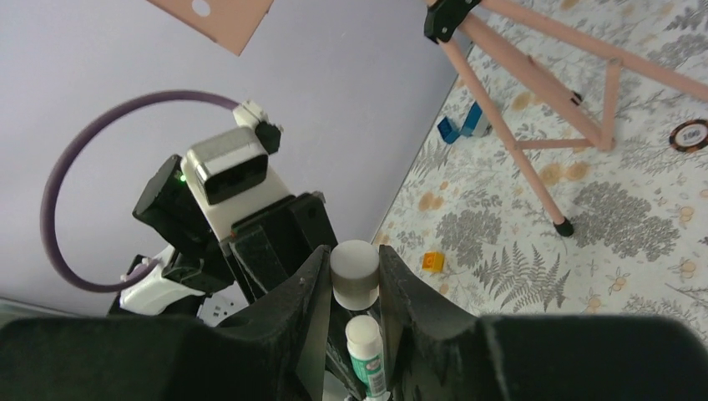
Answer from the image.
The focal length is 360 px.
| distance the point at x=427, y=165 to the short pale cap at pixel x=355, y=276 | 724 mm. |
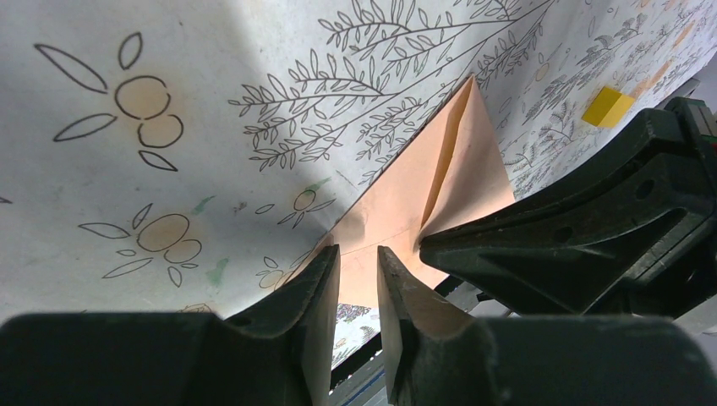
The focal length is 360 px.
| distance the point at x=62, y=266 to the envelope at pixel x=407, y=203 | 123 mm. |
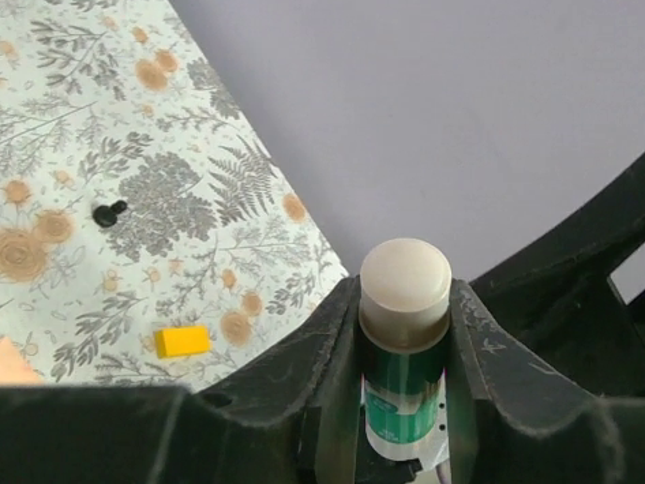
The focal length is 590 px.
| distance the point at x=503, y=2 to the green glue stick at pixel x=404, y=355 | 635 mm. |
